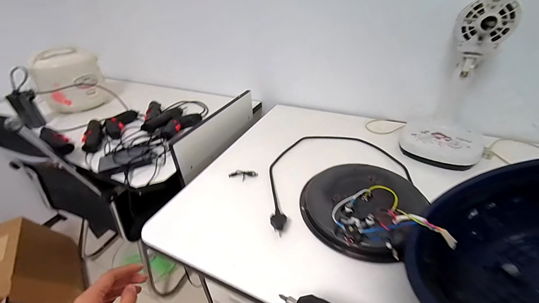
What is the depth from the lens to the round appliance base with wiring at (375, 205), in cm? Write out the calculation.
Edges: (300, 202), (457, 241)
Physical size across the line of sight ~ 33.3 cm
Size in pixels = sqrt((457 - 300)**2 + (241 - 202)**2) = 162 px
Focal length ~ 250 px
Distance from the camera = focal length * physical size / size in pixels = 250 * 33.3 / 162 = 51.4 cm
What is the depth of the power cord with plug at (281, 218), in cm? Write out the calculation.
Edges: (270, 223), (408, 171)
Physical size across the line of sight ~ 38.1 cm
Size in pixels = sqrt((408 - 270)**2 + (223 - 171)**2) = 147 px
Distance from the camera = focal length * physical size / size in pixels = 250 * 38.1 / 147 = 64.8 cm
